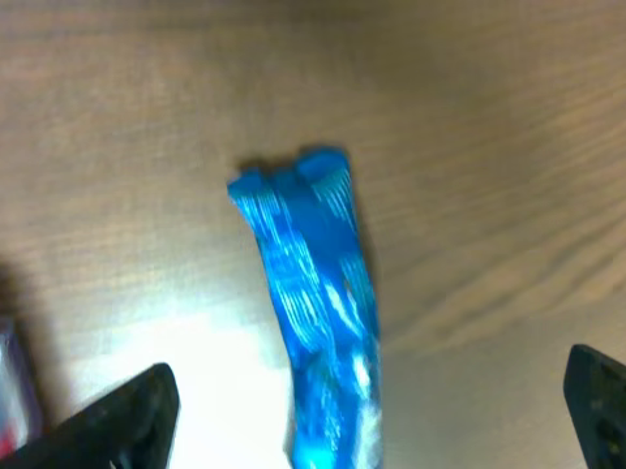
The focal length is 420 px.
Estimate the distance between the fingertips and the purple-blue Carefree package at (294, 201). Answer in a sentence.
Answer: The straight-line distance between the gripper tips and the purple-blue Carefree package at (294, 201) is 12.0 centimetres.
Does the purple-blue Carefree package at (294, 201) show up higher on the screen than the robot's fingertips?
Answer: Yes.
